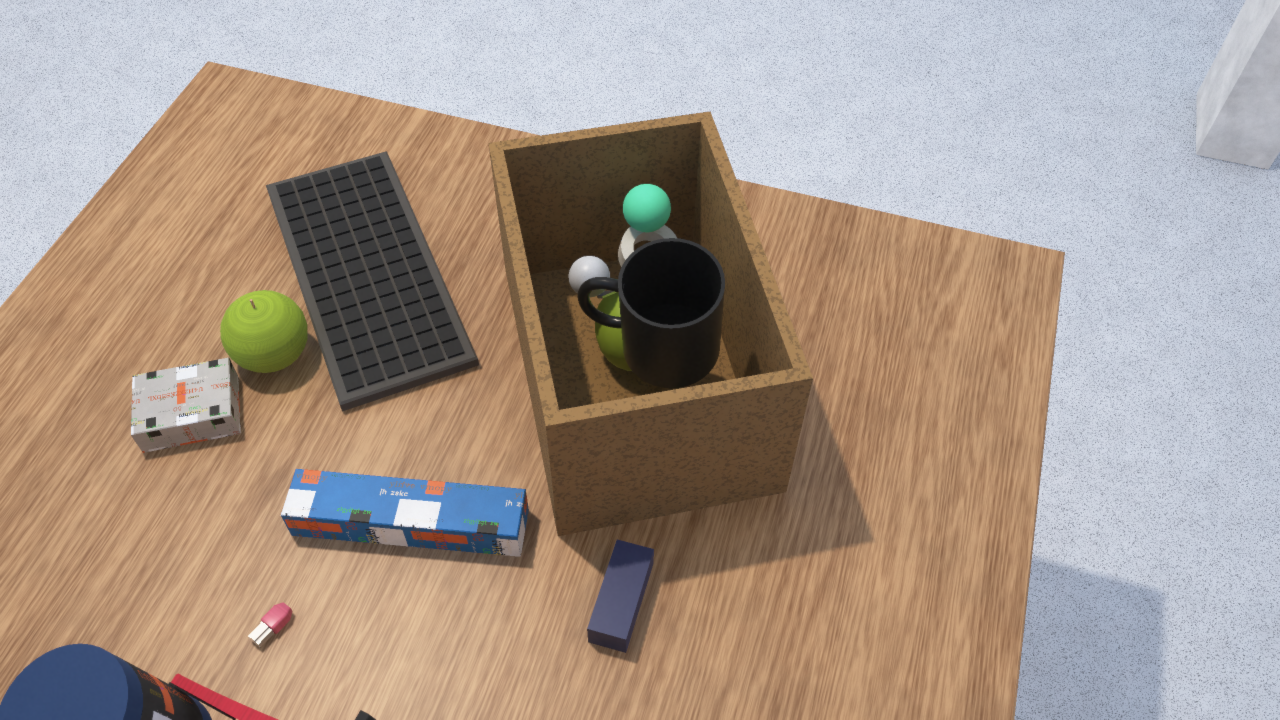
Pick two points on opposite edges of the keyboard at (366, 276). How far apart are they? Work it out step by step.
Real span ≈ 12.9 cm
Opposite edges: (304, 298), (432, 255)
Span in pixels = √((432 - 304)² + (298 - 255)²) = 135 px
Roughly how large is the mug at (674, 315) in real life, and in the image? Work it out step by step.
Real span ≈ 11.4 cm
Opposite edges: (628, 258), (714, 363)
Span in pixels = √((714 - 628)² + (363 - 258)²) = 136 px
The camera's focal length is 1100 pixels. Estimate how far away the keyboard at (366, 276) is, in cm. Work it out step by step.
Distance = focal length × real span / span in pixels = 1100 × 12.9 / 135 = 105.1 cm
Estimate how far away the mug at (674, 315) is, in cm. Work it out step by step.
Distance = focal length × real span / span in pixels = 1100 × 11.4 / 136 = 92.2 cm
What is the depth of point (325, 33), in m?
2.323
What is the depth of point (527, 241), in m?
1.055
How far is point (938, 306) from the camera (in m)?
1.077
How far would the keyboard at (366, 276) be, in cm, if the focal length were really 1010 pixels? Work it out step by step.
Distance = focal length × real span / span in pixels = 1010 × 12.9 / 135 = 96.5 cm
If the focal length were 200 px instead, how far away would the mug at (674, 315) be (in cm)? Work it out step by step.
Distance = focal length × real span / span in pixels = 200 × 11.4 / 136 = 16.8 cm
